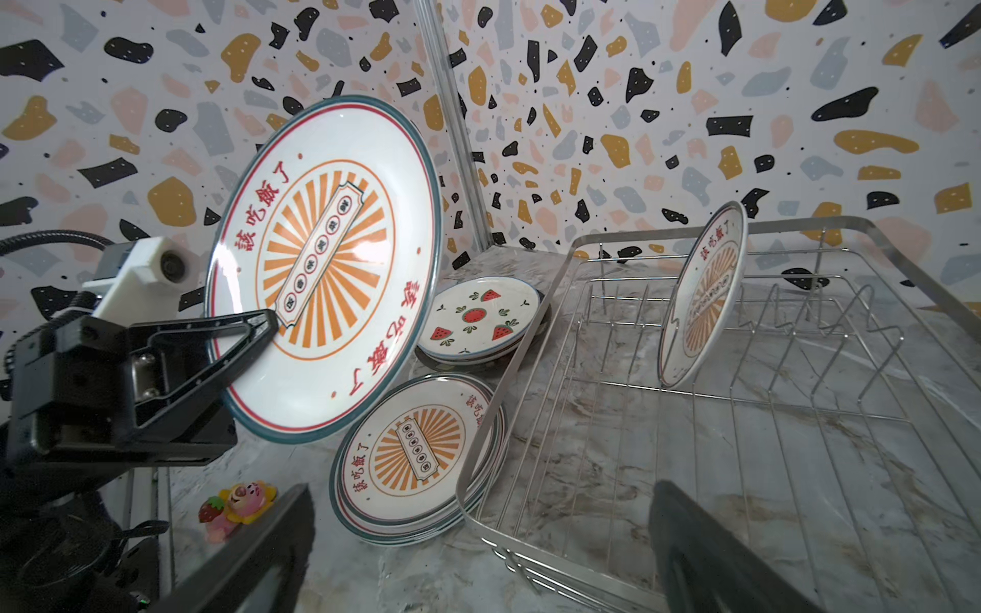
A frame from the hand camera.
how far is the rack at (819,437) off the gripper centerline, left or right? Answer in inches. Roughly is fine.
right by 12 inches
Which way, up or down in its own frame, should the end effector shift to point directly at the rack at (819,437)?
down
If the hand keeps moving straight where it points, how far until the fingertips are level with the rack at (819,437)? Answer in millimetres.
155 millimetres
